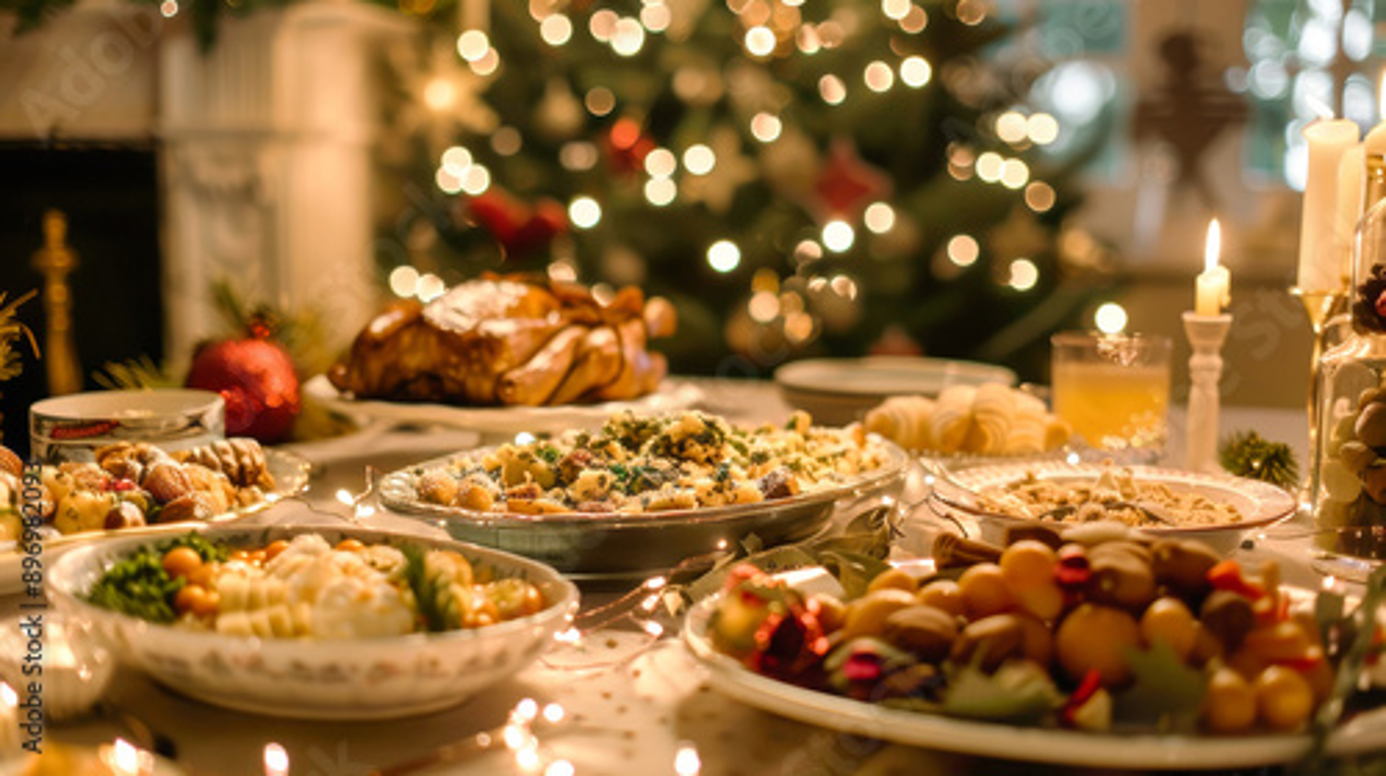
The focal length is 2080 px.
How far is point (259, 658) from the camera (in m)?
1.05
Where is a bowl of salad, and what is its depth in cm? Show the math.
Location: (314, 616)
Edge pixels: (54, 600), (564, 627)
Size in pixels = sqrt((564 - 54)^2 + (627 - 600)^2) = 511 px
Real size: about 26.7 cm
Distance from the camera = focal length * real size / size in pixels = 2080 * 26.7 / 511 = 108.7 cm
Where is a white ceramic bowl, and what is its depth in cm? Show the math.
Location: (320, 660)
Edge pixels: (59, 611), (541, 649)
Size in pixels = sqrt((541 - 59)^2 + (649 - 611)^2) = 483 px
Real size: about 24.8 cm
Distance from the camera = focal length * real size / size in pixels = 2080 * 24.8 / 483 = 106.8 cm
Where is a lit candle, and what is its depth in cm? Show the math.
Location: (1323, 203)
Edge pixels: (1315, 289), (1329, 120)
Size in pixels = sqrt((1329 - 1315)^2 + (289 - 120)^2) = 170 px
Real size: about 12.8 cm
Distance from the camera = focal length * real size / size in pixels = 2080 * 12.8 / 170 = 156.6 cm
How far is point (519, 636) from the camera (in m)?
1.08
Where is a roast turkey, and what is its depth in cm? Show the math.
Location: (511, 345)
Edge pixels: (328, 372), (672, 331)
Size in pixels = sqrt((672 - 328)^2 + (372 - 331)^2) = 346 px
Real size: about 29.0 cm
Distance from the camera = focal length * real size / size in pixels = 2080 * 29.0 / 346 = 174.3 cm
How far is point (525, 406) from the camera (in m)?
1.70
